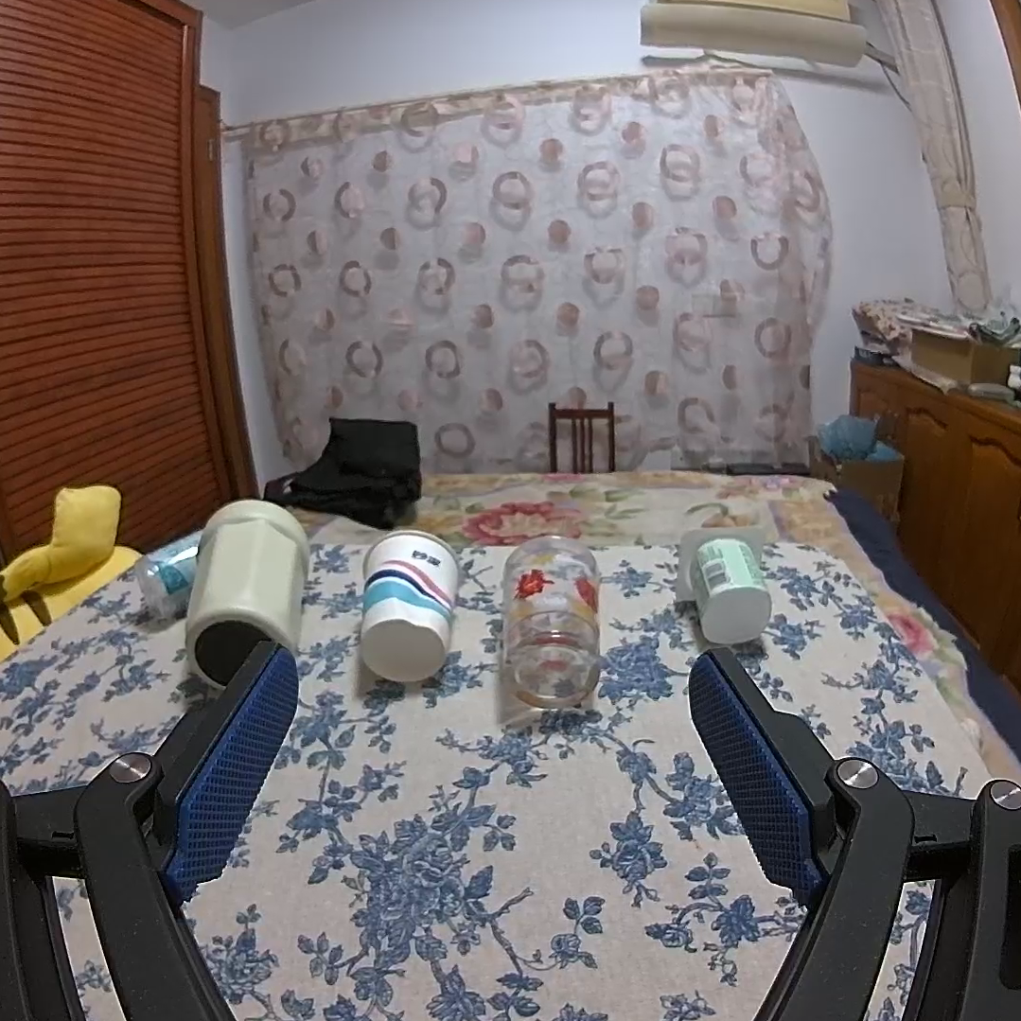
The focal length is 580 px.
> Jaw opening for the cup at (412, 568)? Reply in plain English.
My estimate is 0.055 m.
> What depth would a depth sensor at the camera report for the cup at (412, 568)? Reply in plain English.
Close to 0.360 m.
